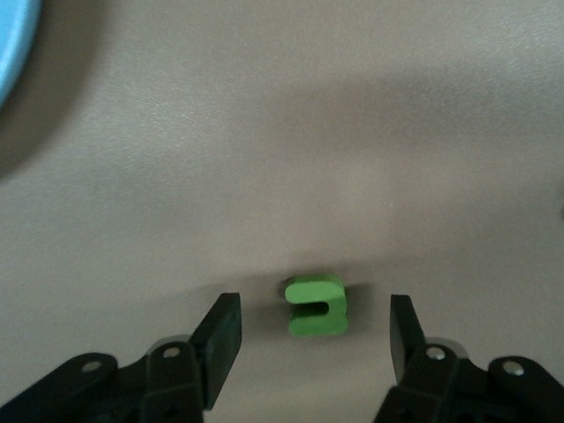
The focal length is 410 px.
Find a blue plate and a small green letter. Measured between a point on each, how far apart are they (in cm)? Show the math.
Blue plate: at (21, 14), depth ≈ 12.2 cm
Small green letter: at (318, 295), depth ≈ 16.2 cm
Offset in the image plane ≈ 13.0 cm
Depth offset = 16.2 - 12.2 = 4.0 cm
Straight-line distance = √(offset in the image plane² + depth offset²) = √(13.0² + 4.0²) = 13.6 cm
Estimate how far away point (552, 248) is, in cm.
17.3
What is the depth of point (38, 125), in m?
0.154
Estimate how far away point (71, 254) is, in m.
0.163
